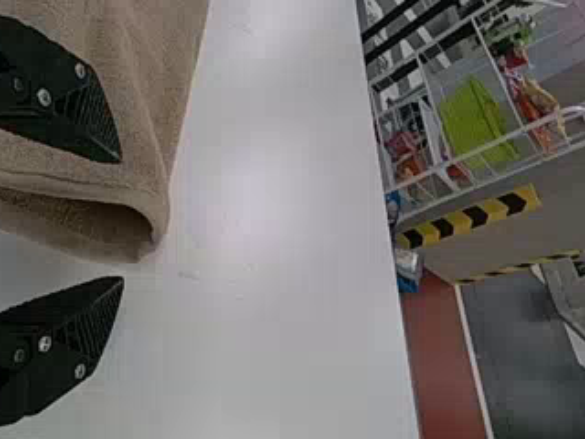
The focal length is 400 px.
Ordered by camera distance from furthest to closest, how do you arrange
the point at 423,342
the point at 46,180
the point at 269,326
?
the point at 423,342 > the point at 269,326 > the point at 46,180

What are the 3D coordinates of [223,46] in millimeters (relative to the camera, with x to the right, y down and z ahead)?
(-79, -199, 449)

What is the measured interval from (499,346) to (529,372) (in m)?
0.630

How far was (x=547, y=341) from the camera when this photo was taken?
468.6 cm

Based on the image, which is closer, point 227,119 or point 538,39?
point 227,119

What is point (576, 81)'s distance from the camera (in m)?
2.183

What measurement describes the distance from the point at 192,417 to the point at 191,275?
0.099 m

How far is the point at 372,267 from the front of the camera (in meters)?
0.508

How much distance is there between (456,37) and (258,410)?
2213mm

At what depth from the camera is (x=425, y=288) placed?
2.696 meters

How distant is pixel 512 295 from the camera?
4278 mm

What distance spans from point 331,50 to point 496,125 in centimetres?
122.6

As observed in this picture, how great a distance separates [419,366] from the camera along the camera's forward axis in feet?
7.322

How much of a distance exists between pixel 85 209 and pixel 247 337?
0.158 m

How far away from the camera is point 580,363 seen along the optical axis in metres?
5.562

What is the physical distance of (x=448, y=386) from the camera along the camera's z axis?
242.3 centimetres

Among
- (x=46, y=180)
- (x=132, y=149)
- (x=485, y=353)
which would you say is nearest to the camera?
(x=46, y=180)

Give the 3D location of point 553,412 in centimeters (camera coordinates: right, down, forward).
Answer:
(235.8, 175.7, 377.3)

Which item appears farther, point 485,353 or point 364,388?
point 485,353

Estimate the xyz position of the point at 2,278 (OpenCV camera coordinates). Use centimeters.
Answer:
(-16.0, 3.3, 20.6)

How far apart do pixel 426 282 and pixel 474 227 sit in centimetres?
58.8

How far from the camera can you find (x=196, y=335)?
28.3cm

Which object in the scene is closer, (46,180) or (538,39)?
(46,180)
